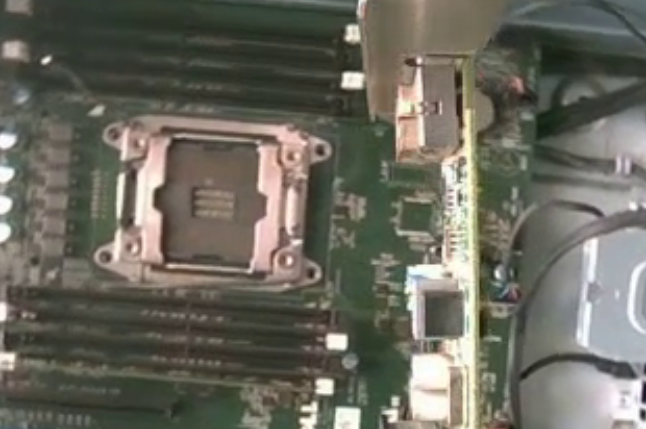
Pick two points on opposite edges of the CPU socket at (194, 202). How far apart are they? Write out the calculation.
Real size ≈ 8.3 cm
Opposite edges: (119, 197), (304, 210)
Size in the image = sqrt((304 - 119)^2 + (210 - 197)^2) = 185 px
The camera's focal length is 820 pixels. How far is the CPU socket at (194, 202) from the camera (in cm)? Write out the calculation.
Distance from the camera = focal length * real size / size in the image = 820 * 8.3 / 185 = 36.8 cm
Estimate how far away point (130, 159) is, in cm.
36.7
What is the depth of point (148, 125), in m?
0.37
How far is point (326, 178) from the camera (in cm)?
37.4
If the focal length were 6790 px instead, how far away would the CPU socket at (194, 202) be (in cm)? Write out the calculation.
Distance from the camera = focal length * real size / size in the image = 6790 * 8.3 / 185 = 304.6 cm
